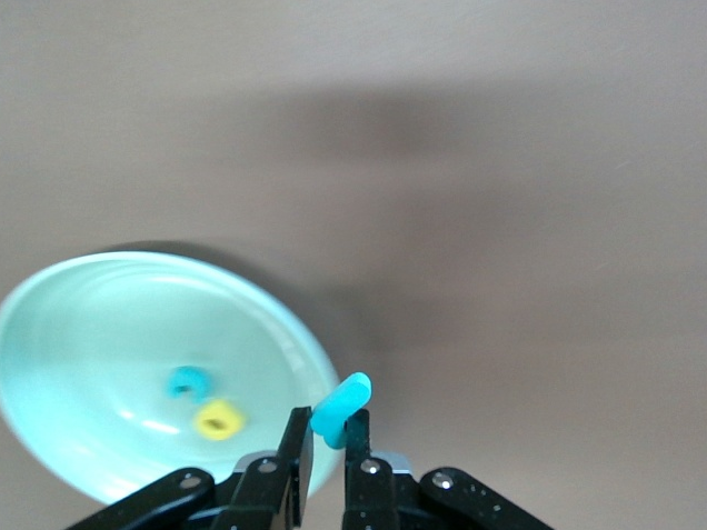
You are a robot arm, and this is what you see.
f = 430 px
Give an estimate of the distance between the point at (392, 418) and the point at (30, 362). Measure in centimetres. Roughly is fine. Looks like 22 cm.
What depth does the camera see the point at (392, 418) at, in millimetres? Depth: 269 mm.
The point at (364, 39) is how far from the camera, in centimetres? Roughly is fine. Somewhere near 18 cm.
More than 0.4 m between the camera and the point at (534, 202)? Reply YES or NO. NO
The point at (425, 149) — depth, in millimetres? I'd say 200 mm.
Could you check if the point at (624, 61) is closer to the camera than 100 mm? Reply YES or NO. NO
